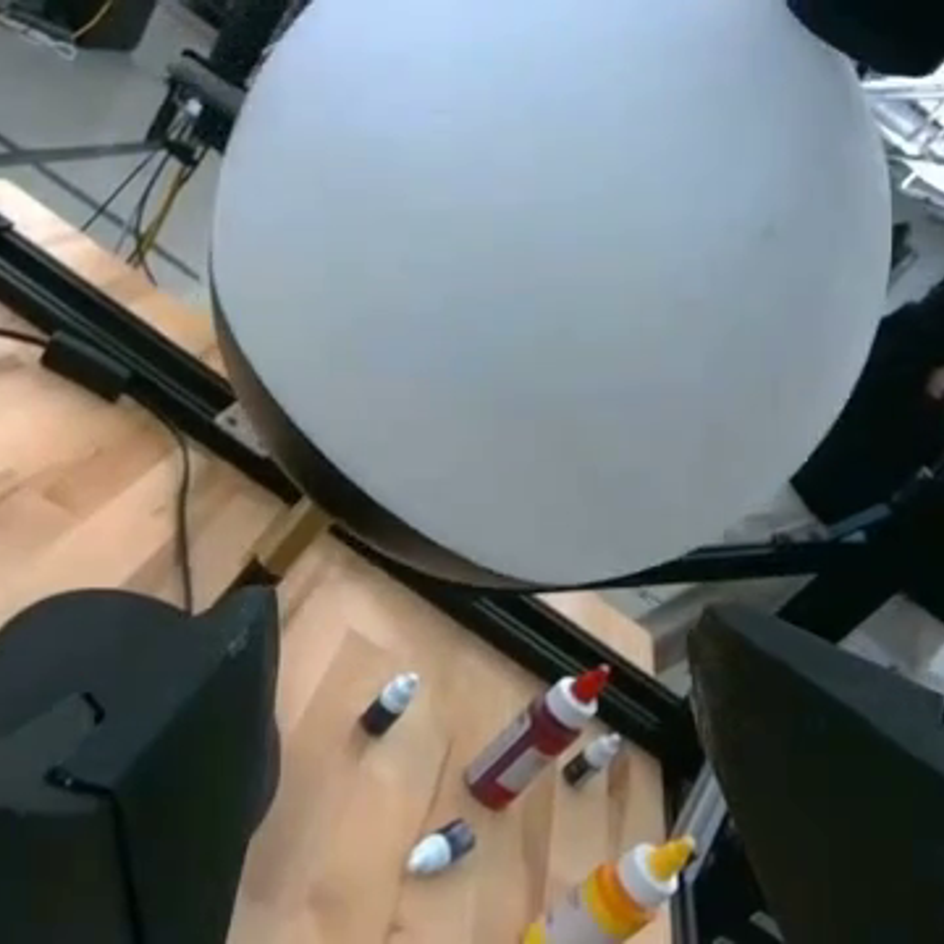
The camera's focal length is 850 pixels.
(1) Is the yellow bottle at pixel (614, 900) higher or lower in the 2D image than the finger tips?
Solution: lower
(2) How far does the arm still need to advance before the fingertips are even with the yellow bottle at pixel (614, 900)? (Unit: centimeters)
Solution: 22.8 centimeters
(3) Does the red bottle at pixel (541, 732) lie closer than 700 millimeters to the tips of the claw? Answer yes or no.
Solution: yes
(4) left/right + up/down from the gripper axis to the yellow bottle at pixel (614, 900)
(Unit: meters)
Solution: right by 0.088 meters and down by 0.286 meters
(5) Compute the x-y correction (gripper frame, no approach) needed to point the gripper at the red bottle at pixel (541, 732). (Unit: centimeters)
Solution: right by 6.2 centimeters and down by 25.5 centimeters
